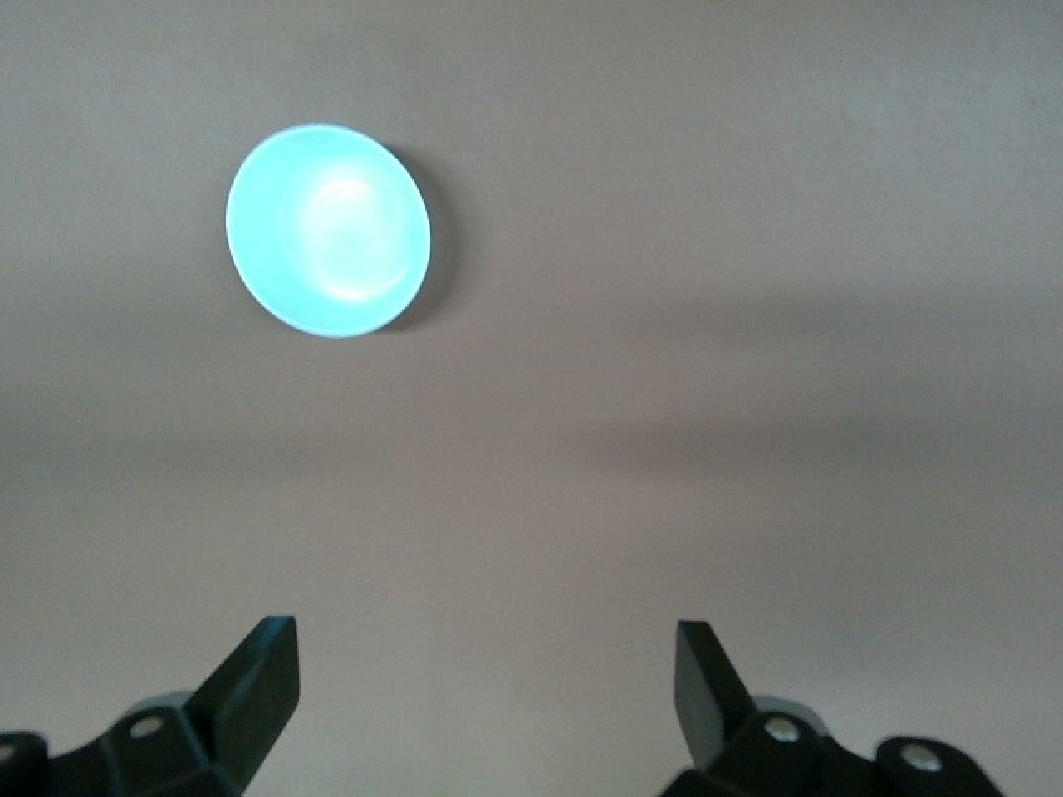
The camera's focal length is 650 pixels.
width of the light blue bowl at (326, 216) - 4.7 in
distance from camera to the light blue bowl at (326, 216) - 15.9 in
